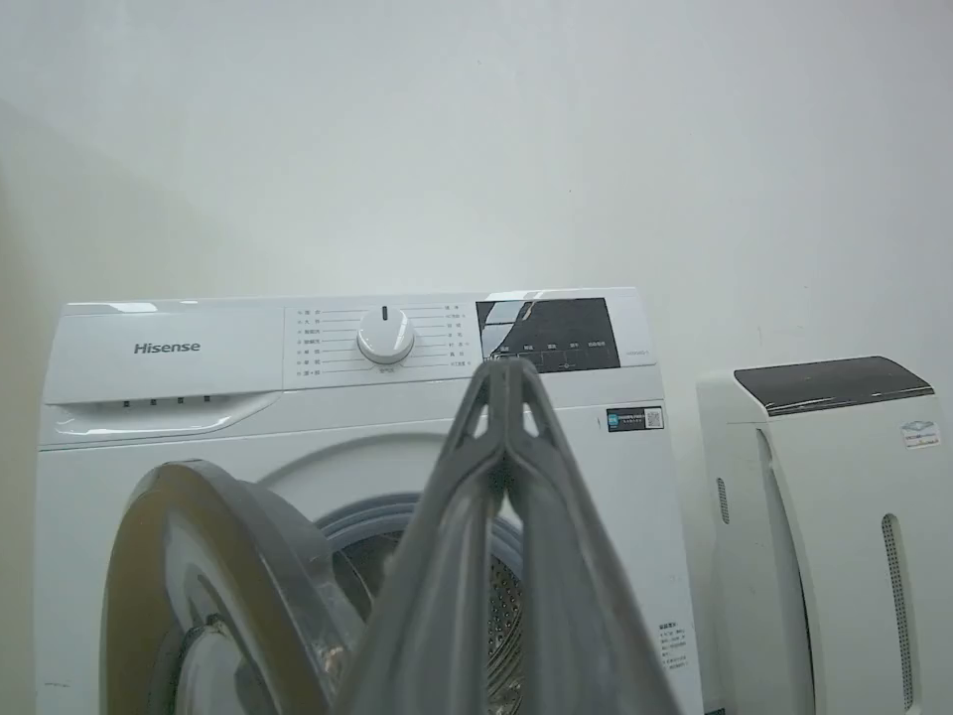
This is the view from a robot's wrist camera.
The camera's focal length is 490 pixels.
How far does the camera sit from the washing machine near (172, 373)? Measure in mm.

437 mm.

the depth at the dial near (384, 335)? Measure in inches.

18.6 in.

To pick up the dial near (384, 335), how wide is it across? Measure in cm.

5.4 cm.

